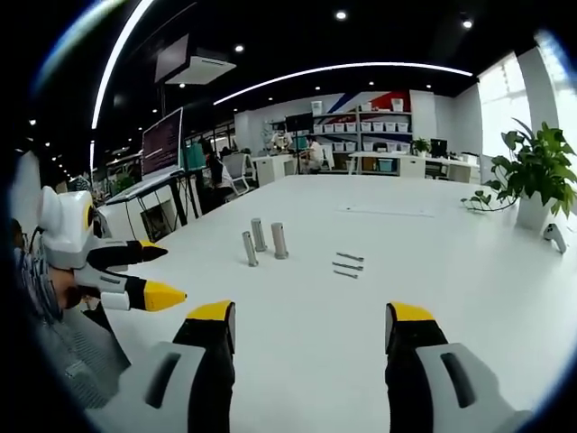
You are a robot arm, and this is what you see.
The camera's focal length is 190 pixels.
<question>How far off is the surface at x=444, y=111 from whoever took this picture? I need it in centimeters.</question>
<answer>It's about 347.3 cm away.</answer>
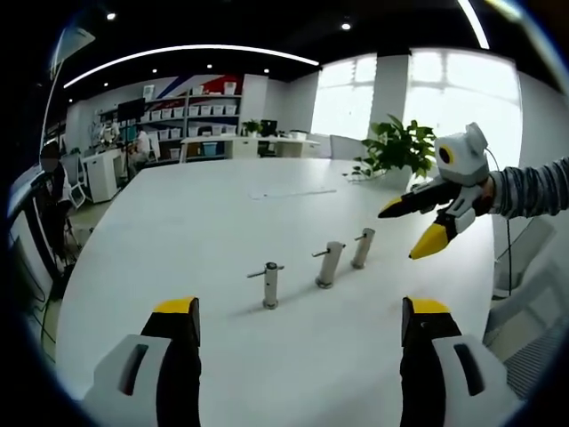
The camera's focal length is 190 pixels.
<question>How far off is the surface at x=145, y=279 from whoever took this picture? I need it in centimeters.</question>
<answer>It's about 19.2 cm away.</answer>
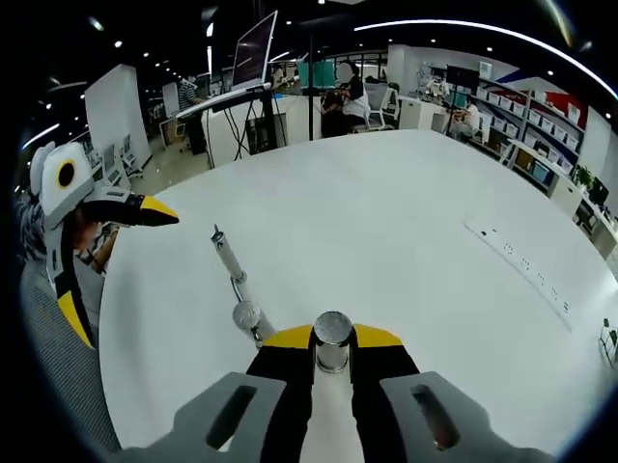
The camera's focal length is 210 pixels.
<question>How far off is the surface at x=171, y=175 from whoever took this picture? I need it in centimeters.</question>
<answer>It's about 225.0 cm away.</answer>
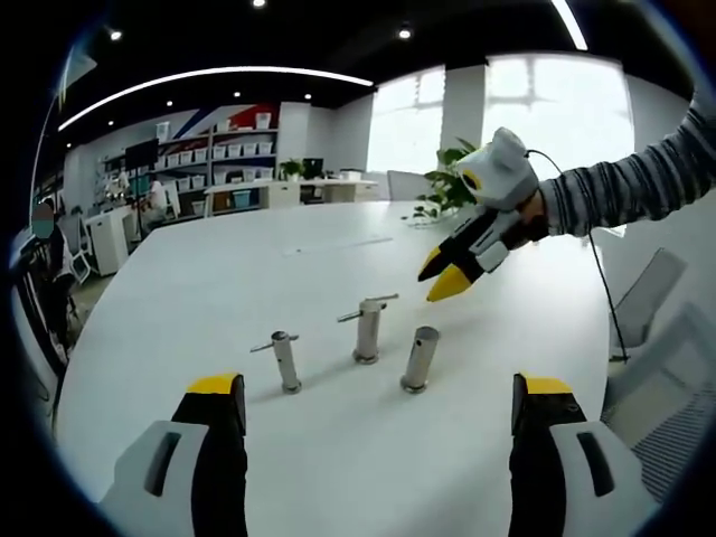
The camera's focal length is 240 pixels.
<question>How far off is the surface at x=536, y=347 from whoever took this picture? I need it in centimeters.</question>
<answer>It's about 25.2 cm away.</answer>
